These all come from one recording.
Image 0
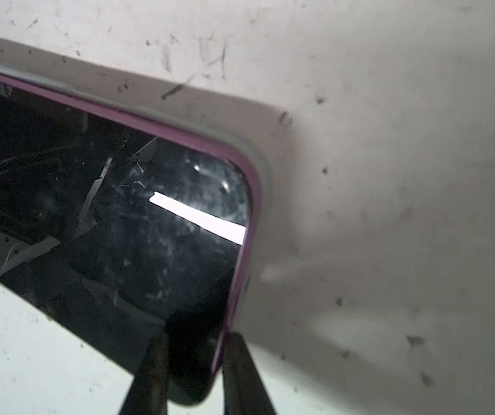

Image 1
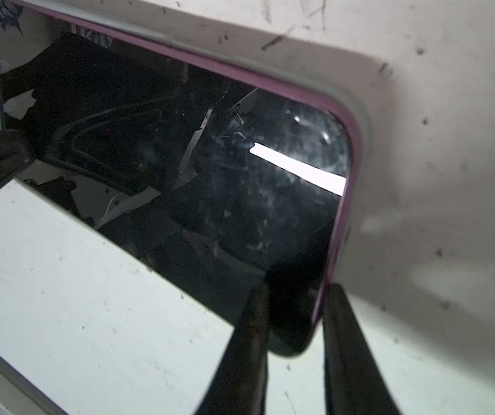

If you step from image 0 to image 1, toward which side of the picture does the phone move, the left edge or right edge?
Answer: right edge
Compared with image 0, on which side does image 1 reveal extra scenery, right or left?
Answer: left
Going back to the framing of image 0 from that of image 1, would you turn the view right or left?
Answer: right
